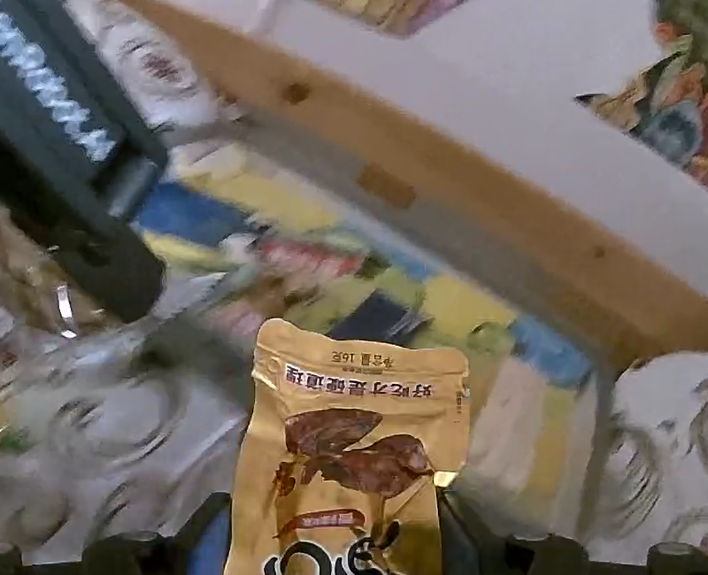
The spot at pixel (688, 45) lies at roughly 0.53 m from the camera.
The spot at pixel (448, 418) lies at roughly 0.16 m from the camera.
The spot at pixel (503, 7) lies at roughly 0.57 m from the camera.
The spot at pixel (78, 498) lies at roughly 0.25 m from the camera.
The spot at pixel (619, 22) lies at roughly 0.54 m from the camera.
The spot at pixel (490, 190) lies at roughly 0.53 m from the camera.
